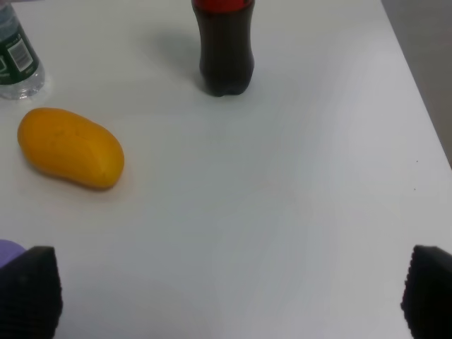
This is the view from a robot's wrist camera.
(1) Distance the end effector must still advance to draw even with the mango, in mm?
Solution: 282 mm
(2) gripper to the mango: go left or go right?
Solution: left
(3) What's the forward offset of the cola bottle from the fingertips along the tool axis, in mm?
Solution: 375 mm
